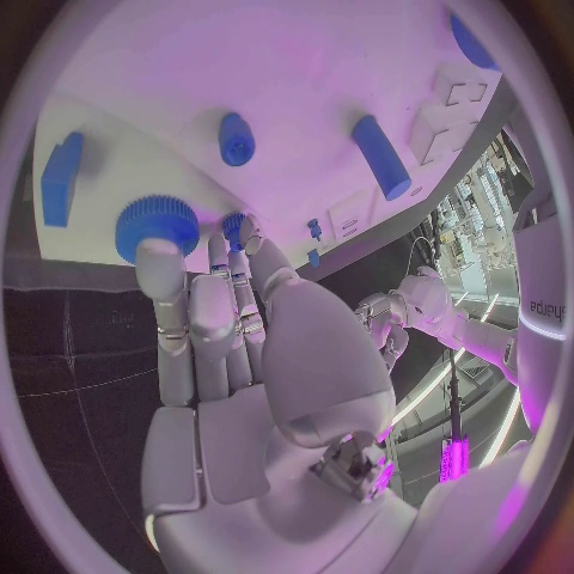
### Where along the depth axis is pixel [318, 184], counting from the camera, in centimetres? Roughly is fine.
12 centimetres

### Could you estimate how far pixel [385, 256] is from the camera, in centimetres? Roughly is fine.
83 centimetres

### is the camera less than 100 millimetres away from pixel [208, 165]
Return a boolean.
true

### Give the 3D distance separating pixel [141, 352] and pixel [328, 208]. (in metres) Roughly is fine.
0.68 metres

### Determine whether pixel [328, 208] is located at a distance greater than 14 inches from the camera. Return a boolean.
false

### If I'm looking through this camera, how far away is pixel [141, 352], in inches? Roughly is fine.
17 inches

